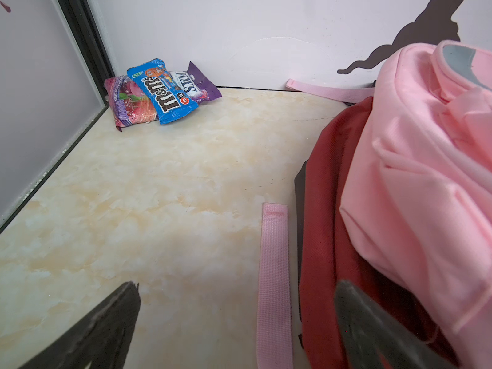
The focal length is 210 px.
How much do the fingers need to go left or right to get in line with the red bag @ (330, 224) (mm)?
70 mm to the right
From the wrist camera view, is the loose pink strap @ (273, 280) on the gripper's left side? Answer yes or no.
no
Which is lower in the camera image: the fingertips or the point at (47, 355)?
the point at (47, 355)
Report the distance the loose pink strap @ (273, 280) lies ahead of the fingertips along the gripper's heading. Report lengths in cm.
5.6 cm
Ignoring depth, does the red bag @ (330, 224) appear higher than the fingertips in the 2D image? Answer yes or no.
yes
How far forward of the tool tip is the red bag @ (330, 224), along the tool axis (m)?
0.056 m
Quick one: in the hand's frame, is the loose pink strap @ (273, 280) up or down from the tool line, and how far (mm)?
61 mm down
